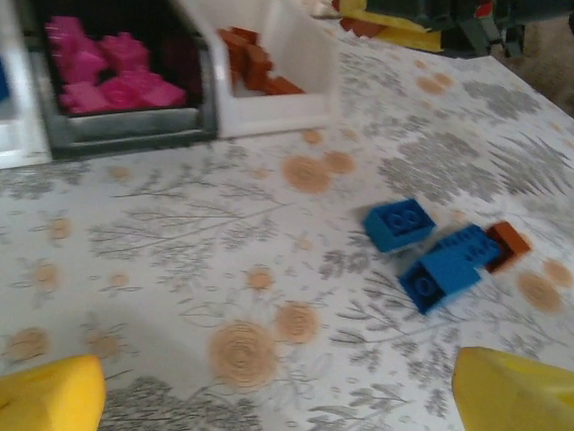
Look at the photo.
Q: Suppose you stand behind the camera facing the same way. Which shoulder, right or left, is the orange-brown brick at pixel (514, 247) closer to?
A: right
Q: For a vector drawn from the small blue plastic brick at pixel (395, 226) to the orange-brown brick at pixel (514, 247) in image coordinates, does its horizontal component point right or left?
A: right
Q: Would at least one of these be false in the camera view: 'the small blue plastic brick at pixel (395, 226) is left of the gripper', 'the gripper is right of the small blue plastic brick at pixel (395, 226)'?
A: yes
